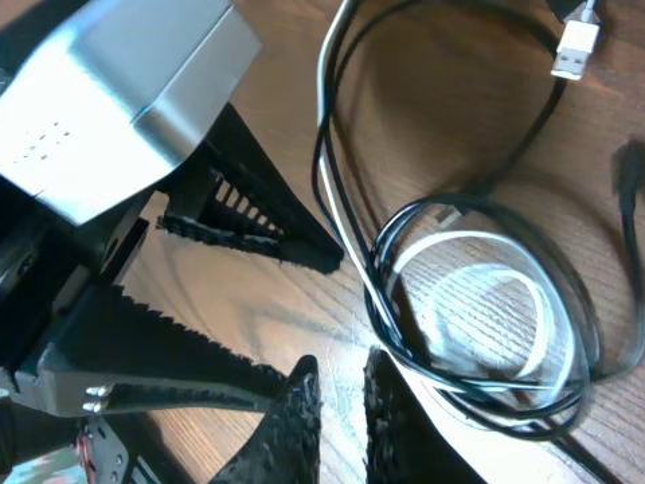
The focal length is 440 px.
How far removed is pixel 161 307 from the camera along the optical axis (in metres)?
0.401

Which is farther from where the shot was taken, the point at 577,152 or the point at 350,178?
the point at 350,178

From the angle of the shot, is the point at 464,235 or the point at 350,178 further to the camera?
the point at 350,178

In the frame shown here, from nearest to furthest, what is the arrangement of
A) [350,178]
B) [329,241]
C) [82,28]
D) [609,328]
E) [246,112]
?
[82,28] → [329,241] → [609,328] → [350,178] → [246,112]

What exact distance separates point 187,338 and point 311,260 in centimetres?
7.2

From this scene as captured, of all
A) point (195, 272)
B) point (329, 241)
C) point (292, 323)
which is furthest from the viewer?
point (195, 272)

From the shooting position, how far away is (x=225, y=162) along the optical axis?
154 millimetres

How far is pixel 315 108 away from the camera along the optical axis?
0.299 m

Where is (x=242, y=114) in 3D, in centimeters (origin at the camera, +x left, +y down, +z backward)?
(6.2, -9.9, -34.1)

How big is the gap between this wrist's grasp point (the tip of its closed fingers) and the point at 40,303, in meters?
0.087

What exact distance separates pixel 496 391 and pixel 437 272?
0.232 ft

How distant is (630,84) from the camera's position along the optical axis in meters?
0.195

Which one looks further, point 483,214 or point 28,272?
point 483,214

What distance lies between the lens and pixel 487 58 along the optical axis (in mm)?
232

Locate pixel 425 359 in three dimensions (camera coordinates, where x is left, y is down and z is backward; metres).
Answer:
(-0.060, 0.069, -0.254)

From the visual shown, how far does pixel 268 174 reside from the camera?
0.527 ft

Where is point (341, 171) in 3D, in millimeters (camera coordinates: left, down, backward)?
(-13, -46, -287)

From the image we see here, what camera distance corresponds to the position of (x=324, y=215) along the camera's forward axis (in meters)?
0.295

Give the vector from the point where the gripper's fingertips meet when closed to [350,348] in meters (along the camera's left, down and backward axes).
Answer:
(-0.016, 0.035, -0.189)

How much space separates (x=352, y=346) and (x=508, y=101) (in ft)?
0.561

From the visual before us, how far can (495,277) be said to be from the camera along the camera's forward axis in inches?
9.08

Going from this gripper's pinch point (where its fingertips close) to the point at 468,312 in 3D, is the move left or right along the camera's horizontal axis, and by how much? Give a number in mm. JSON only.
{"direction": "right", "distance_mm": 79}

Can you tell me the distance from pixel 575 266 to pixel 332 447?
0.623 ft

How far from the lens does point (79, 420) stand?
16.71 inches

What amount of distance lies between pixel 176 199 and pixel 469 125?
160 mm

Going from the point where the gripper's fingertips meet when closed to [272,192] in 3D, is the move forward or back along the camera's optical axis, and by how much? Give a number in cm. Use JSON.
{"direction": "forward", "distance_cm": 6.6}

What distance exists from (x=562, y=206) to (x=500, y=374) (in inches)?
3.65
